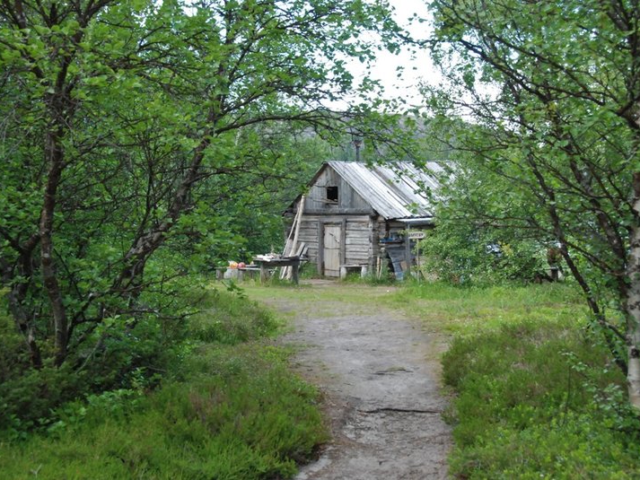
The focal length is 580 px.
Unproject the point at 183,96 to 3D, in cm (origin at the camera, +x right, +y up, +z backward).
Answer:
(-145, 153, -627)

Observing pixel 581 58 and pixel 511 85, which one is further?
pixel 511 85

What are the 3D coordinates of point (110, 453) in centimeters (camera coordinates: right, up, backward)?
(-172, -176, -487)

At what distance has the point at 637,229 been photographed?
464 cm

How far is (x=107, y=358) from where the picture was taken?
6211 mm

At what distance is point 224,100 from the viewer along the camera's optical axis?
22.9 feet

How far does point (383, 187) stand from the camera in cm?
2835

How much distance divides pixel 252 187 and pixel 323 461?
3.06m

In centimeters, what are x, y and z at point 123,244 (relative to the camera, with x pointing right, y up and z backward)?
(-213, -5, -640)

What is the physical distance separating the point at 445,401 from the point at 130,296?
3.97 metres

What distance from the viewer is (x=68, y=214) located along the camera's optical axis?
6.43 m

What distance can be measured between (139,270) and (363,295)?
1333cm

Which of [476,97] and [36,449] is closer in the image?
[36,449]

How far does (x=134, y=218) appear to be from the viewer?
641 cm

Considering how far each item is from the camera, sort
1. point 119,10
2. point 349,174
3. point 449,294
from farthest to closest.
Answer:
1. point 349,174
2. point 449,294
3. point 119,10

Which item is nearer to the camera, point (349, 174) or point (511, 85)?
point (511, 85)

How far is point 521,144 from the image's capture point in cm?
480

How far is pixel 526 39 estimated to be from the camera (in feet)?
18.0

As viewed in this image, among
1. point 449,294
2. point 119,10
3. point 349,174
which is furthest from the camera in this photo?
point 349,174

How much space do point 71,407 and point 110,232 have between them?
2014 millimetres

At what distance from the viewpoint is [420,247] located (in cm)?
2102

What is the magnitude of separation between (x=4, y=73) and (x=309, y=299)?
42.1 ft

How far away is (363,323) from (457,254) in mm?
7288
